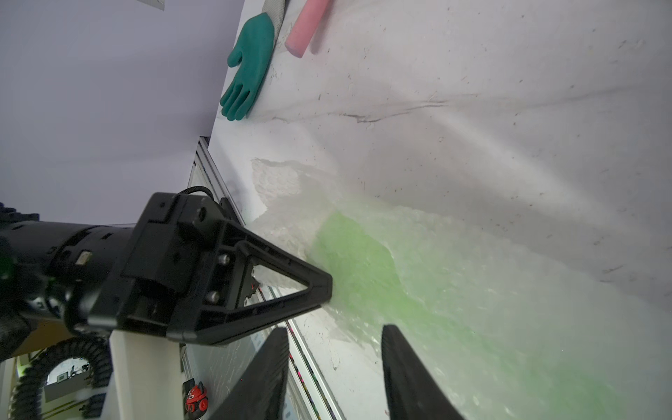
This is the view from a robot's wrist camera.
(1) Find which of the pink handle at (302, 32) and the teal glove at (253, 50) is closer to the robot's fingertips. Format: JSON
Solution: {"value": "pink handle"}
